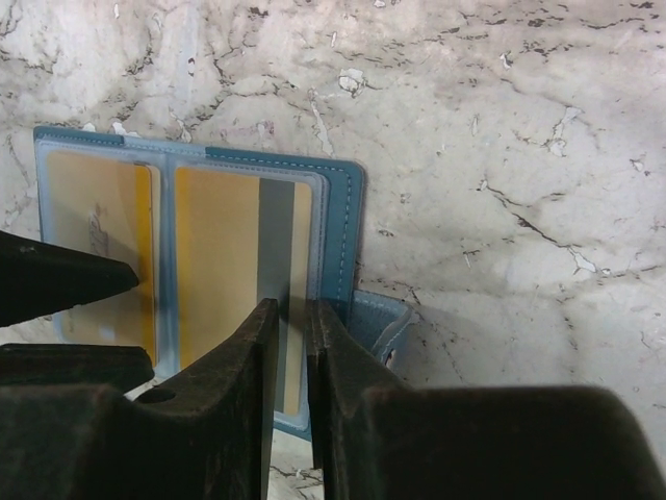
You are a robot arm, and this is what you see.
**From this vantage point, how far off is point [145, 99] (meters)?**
I'd say 0.168 m.

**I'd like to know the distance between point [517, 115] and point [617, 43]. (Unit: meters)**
Looks like 0.025 m.

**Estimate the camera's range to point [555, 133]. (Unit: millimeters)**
115 mm from the camera.

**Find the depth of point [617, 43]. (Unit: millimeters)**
Approximately 106 mm.

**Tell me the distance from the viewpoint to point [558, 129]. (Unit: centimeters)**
It's about 11.5 cm away.

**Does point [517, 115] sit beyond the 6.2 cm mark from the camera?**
yes

